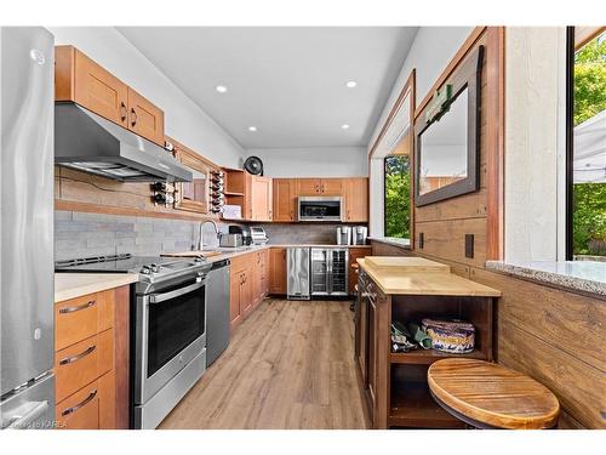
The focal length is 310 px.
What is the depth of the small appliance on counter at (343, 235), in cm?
543.4
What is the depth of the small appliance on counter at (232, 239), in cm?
449.6
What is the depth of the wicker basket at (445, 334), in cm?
138.9
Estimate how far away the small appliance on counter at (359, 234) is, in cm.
541.4
